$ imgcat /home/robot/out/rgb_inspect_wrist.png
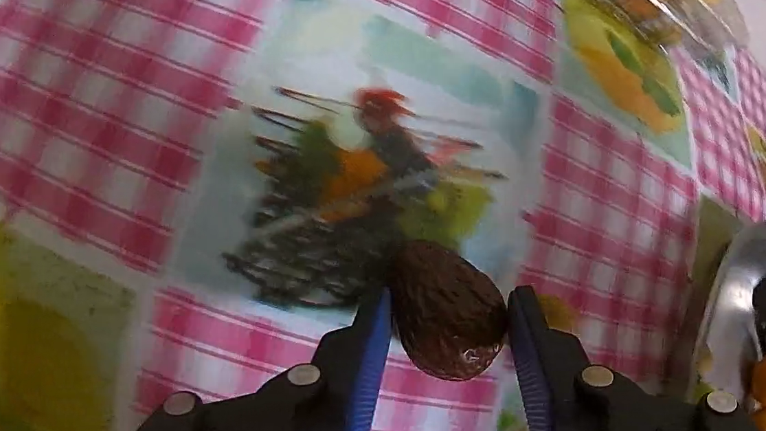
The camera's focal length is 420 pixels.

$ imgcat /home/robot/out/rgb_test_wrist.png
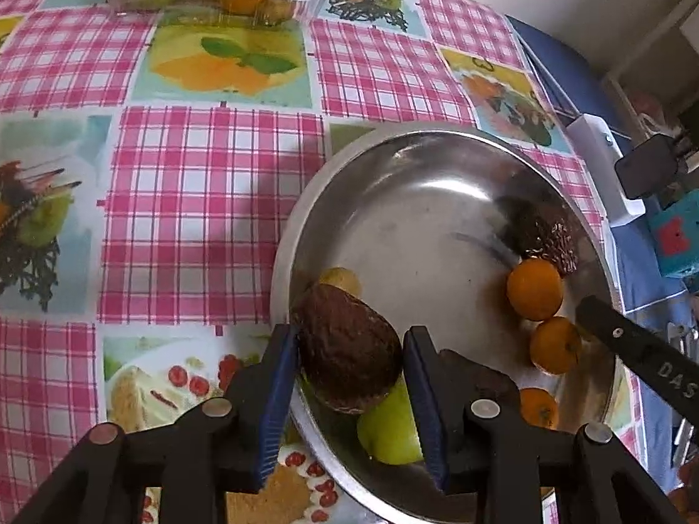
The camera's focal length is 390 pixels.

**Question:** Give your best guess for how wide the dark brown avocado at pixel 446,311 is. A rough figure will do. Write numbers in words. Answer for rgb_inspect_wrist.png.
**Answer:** four centimetres

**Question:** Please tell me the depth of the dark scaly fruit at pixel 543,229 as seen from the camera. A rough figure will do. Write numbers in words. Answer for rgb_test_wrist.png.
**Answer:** twenty-three centimetres

